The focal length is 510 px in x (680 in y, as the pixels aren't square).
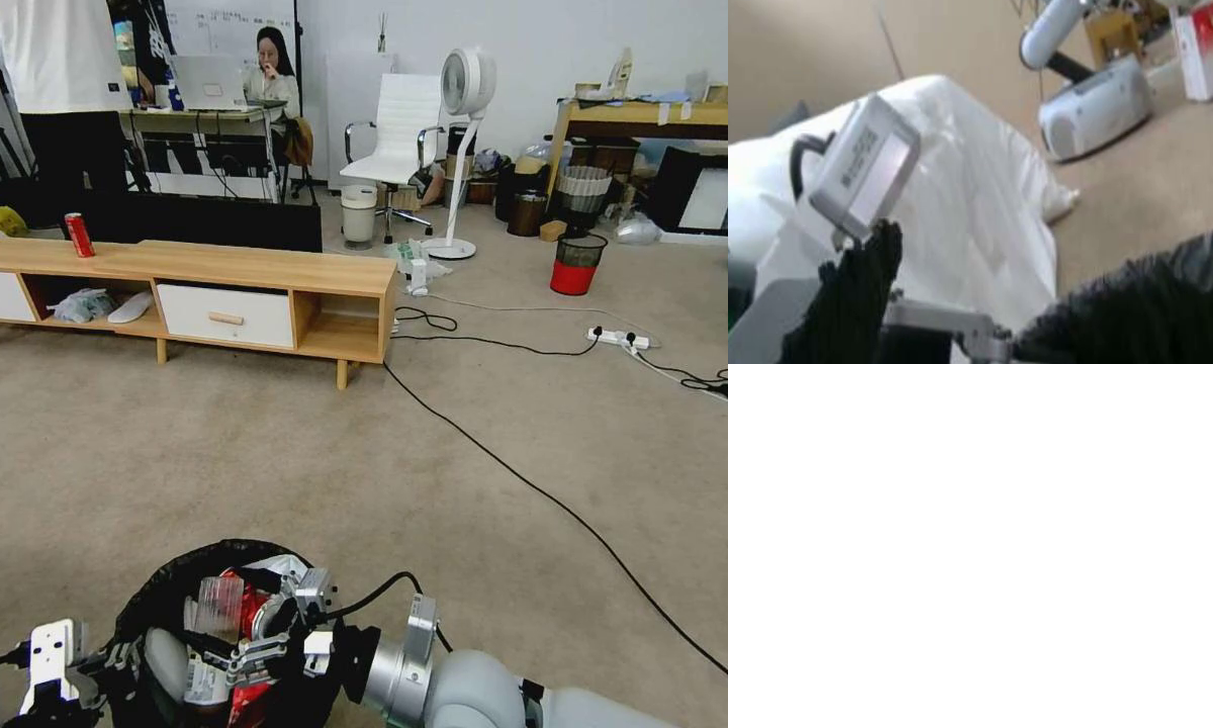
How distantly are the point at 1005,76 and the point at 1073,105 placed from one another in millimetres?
1108

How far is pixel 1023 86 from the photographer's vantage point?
10.740 ft

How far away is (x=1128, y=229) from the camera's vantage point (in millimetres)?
1459

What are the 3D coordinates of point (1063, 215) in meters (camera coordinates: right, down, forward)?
(0.344, 0.092, 1.845)

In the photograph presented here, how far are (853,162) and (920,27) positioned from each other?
3.21 meters

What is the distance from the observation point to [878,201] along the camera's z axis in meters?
0.22

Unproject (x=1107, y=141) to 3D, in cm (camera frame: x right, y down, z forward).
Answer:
(62.0, -14.4, 224.7)

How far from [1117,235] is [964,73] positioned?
203.1 cm

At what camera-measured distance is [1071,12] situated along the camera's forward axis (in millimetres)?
2319

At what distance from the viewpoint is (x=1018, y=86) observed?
3282mm

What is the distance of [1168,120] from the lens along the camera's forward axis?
87.83 inches

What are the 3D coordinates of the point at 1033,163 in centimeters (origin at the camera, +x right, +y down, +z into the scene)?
(22.5, -4.9, 176.3)

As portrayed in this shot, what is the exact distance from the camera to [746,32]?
3464 mm

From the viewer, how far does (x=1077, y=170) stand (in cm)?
226.0

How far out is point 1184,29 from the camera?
2.12m
